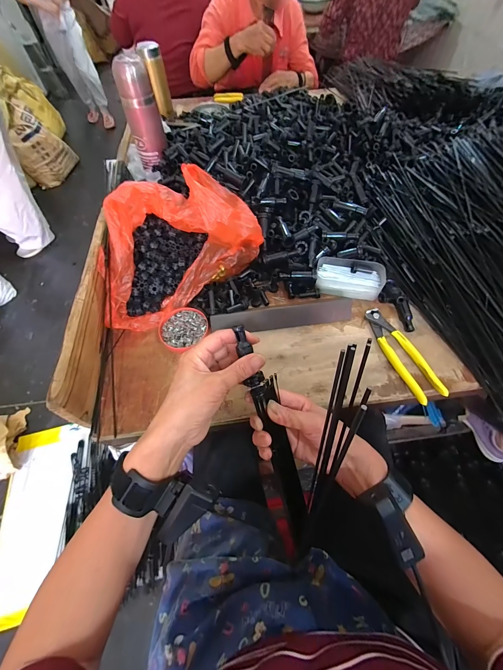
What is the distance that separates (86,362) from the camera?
385 mm

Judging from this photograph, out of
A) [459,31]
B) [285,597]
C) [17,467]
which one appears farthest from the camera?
[459,31]

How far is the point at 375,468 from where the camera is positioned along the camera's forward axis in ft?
1.002

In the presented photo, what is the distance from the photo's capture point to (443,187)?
52.9 centimetres

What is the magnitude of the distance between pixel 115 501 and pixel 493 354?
0.519 metres

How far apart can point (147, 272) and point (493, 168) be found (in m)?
0.676

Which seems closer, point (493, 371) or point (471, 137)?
point (493, 371)

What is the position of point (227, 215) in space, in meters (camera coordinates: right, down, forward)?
(-0.035, -0.176, 0.399)

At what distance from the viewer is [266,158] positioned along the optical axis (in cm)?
55.1

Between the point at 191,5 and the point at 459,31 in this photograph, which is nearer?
the point at 191,5

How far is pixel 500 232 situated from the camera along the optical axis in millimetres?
463

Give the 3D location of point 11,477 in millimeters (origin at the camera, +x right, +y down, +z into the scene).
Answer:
(-929, 553, 1048)

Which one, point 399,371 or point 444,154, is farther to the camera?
point 444,154

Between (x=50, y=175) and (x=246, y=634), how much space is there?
2922mm

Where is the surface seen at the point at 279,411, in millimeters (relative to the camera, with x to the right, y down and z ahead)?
(31, 84, 299)

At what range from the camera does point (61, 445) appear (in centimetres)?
116.1

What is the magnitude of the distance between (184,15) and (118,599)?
205.8 centimetres

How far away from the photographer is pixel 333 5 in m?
1.451

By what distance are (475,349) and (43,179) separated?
290.1 cm

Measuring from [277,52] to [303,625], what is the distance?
175.0 cm

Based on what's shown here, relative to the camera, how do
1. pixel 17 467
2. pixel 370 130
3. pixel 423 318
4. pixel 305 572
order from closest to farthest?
pixel 305 572 < pixel 423 318 < pixel 370 130 < pixel 17 467

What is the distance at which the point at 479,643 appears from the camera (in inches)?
9.82

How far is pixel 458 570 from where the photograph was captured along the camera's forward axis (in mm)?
265
